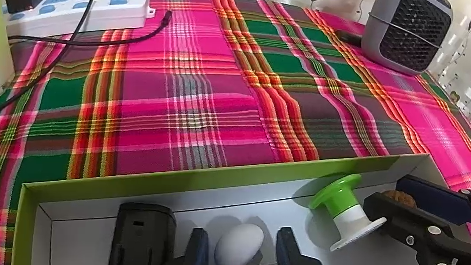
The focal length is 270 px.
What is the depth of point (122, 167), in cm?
14.3
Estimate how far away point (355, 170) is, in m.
0.145
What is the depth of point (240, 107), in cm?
19.0
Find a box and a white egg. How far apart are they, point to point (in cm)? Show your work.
Box: pixel (161, 179), depth ≈ 11.0 cm
White egg: pixel (238, 248), depth ≈ 10.9 cm
Offset across the image ≈ 4.3 cm
Depth offset = 11.0 - 10.9 = 0.1 cm
Distance = √(offset across the image² + depth offset²) = √(4.3² + 0.1²) = 4.3 cm
